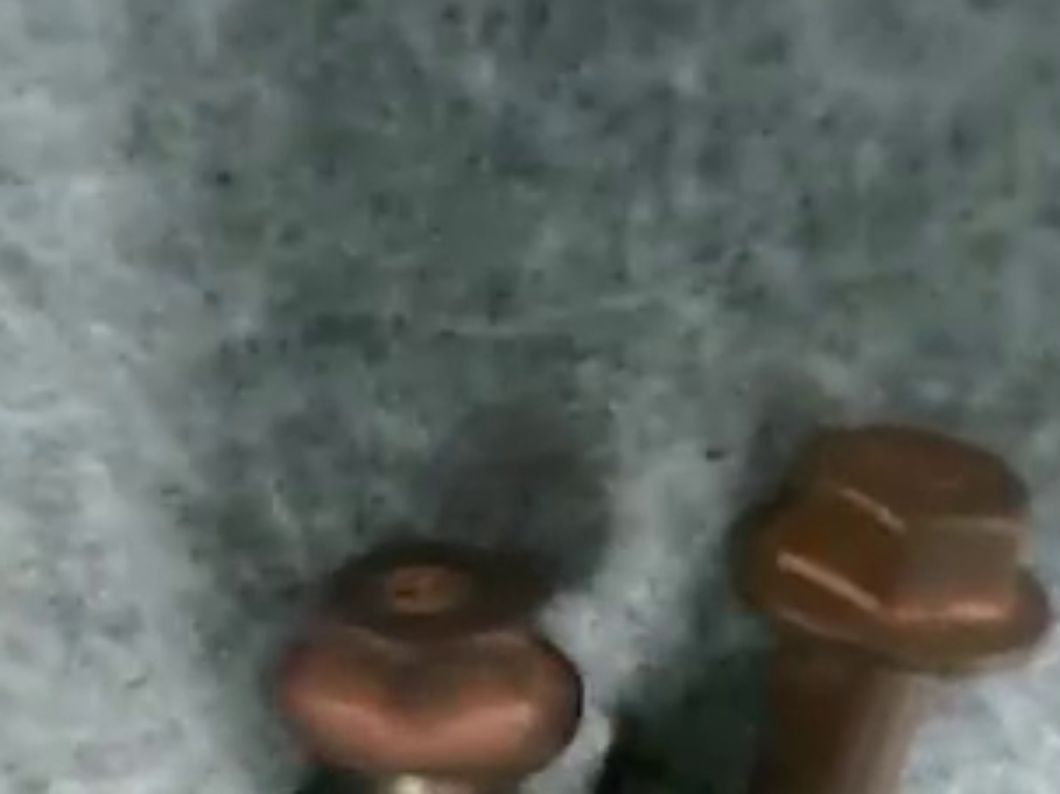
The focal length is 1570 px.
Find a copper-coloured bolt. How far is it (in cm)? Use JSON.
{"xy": [886, 554], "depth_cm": 9.8}
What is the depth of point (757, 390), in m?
0.104
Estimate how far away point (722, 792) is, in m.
0.118
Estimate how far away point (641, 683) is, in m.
0.113
